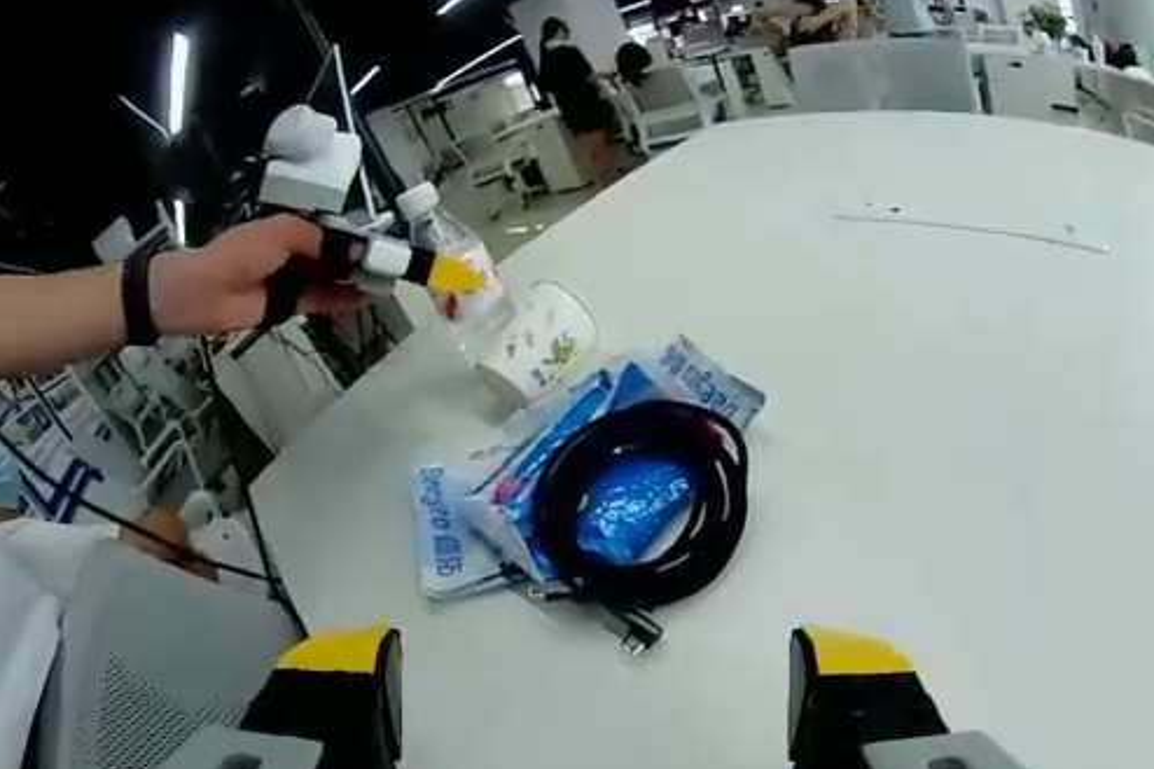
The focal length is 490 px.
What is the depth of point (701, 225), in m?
0.529
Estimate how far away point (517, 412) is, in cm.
37.4
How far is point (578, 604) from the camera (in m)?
0.225
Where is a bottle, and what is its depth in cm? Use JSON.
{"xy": [477, 316], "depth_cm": 38.5}
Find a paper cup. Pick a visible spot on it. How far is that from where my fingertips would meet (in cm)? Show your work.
Where the fingertips would meet: pixel (622, 615), depth: about 12.8 cm
Paper cup: pixel (550, 335), depth: about 34.4 cm
Forward = object depth - fingertip depth = 34.4 - 12.8 = 21.6 cm
Right of the fingertips: about -3.3 cm
Down from the fingertips: about -11.1 cm
Distance = sqrt(forward^2 + right^2 + down^2) = sqrt(21.6^2 + (-3.3)^2 + (-11.1)^2) = 24.5 cm
